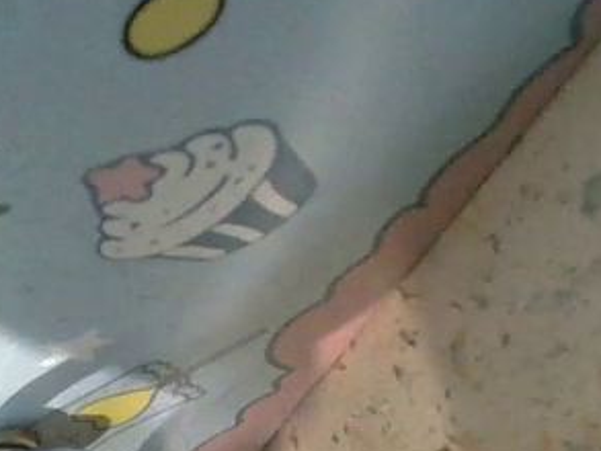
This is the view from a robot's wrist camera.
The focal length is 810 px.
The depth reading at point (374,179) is 7.0 cm.
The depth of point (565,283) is 7.0 cm.
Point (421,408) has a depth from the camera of 8.8 cm.
